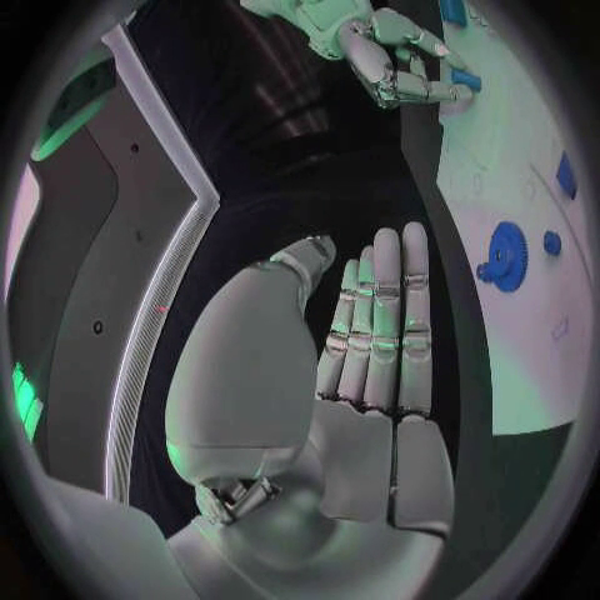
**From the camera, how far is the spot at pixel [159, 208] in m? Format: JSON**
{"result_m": 1.090}

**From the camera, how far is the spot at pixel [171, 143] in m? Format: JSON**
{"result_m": 1.087}

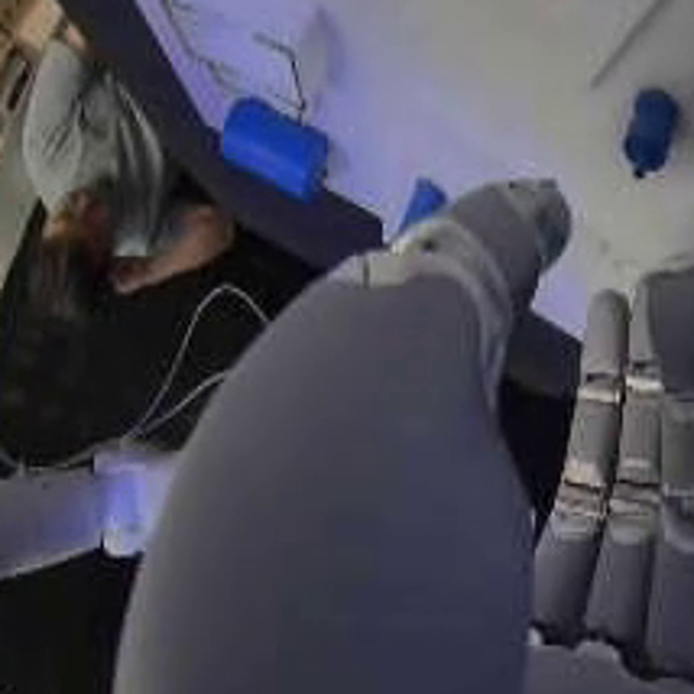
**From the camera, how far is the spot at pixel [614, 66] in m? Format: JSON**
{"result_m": 0.099}

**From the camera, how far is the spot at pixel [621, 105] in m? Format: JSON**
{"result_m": 0.109}

